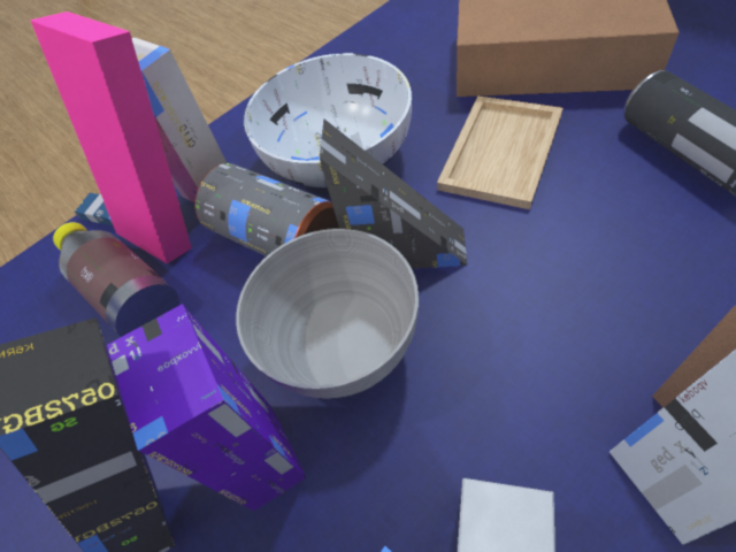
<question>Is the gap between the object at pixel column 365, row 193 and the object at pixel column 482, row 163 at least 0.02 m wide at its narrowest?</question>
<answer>Yes.</answer>
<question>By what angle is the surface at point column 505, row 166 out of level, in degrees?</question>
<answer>0 deg.</answer>
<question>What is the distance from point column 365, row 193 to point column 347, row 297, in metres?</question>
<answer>0.10 m.</answer>
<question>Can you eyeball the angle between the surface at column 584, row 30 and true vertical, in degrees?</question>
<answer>90 deg.</answer>
